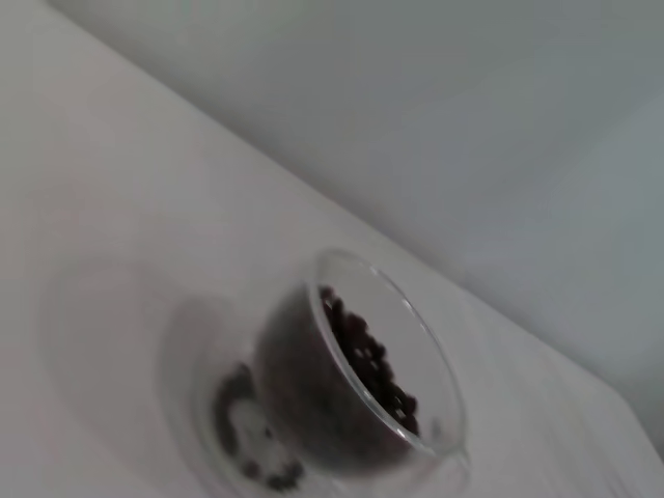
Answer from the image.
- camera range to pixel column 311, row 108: 0.46 m.
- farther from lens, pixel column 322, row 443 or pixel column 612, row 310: Pixel column 612, row 310.
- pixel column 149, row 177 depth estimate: 0.34 m.
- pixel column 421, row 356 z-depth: 0.29 m.
